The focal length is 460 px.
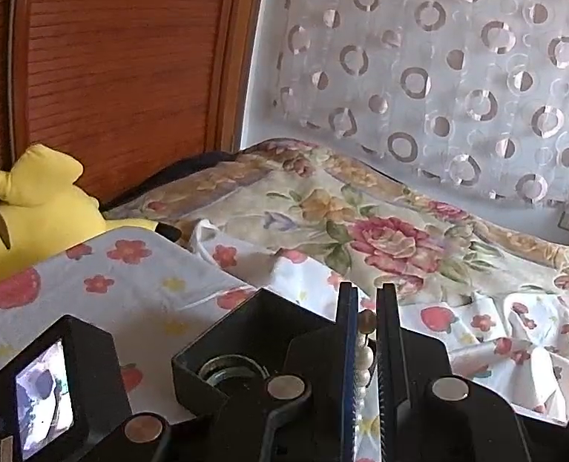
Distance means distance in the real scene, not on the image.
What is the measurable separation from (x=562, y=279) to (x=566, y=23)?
1.175 metres

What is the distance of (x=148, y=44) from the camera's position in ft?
3.572

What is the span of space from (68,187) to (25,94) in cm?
24.8

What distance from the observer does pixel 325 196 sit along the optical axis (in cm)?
130.7

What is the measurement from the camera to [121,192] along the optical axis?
3.977ft

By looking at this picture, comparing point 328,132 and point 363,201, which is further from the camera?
point 328,132

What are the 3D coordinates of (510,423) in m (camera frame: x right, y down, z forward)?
(0.036, 0.033, 0.065)

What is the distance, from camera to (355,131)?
7.285 ft

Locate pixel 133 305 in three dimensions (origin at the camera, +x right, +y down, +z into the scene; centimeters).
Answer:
(-16.5, 8.2, 47.2)

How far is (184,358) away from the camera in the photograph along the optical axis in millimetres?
356

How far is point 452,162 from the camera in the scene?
2.025 metres

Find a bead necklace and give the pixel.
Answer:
[363,357]

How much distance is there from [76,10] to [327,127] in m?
1.602

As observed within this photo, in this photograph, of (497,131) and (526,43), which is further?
(497,131)

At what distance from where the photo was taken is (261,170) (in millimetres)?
1371

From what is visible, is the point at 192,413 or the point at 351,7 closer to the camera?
the point at 192,413

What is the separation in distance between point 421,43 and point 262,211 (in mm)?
1250

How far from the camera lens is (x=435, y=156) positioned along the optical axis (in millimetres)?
2056
